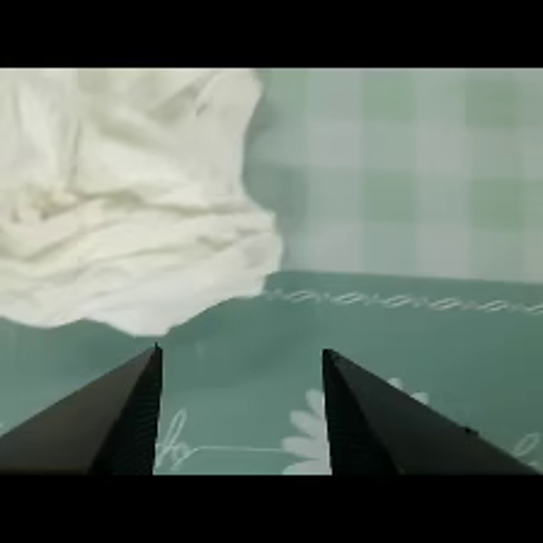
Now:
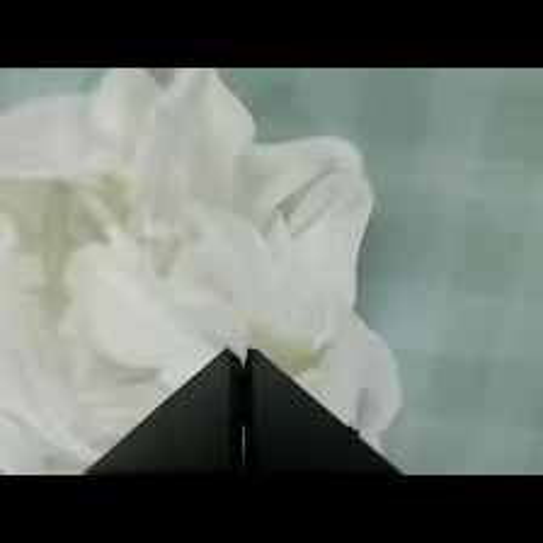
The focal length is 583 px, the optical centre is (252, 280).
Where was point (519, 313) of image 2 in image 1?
[435, 134]
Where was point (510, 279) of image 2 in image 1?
[423, 103]
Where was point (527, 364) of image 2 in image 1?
[448, 179]
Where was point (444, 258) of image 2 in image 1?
[364, 88]
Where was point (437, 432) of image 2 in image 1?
[376, 245]
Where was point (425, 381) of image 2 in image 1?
[360, 199]
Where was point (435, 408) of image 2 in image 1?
[372, 223]
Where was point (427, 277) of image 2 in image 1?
[351, 106]
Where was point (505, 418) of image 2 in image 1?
[435, 228]
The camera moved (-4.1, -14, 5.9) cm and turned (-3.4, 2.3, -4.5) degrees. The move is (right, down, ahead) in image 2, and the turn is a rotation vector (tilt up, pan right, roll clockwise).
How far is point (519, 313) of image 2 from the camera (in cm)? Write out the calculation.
Match in image 1: (435, 134)
Lens distortion: small
Without the rotation = (435, 134) rotated by (3.4, -2.3, 4.5) degrees = (425, 113)
Shift in y = 113 - 313 = -200 px
Pixels from centre = 113 - 280 = -167 px
Depth = (focal length × move down - pixels from centre × move ahead) / shift = (583 × (-14) - (-167) × 5.9) / (-200) = (-8162 - (-985.3)) / (-200) = -7176.7 / (-200) = 35.9 cm
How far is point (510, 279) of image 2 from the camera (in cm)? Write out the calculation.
Match in image 1: (423, 103)
Lens distortion: small
Without the rotation = (423, 103) rotated by (3.4, -2.3, 4.5) degrees = (416, 80)
Shift in y = 80 - 279 = -199 px
Pixels from centre = 80 - 280 = -200 px
Depth = (focal length × move down - pixels from centre × move ahead) / shift = (583 × (-14) - (-200) × 5.9) / (-199) = (-8162 - (-1180)) / (-199) = -6982 / (-199) = 35.1 cm
